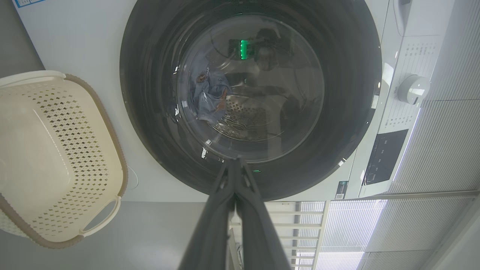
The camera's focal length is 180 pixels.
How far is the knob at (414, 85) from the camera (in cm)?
33.5
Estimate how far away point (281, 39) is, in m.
0.339
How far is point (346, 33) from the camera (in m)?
0.288
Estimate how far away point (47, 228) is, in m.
0.335
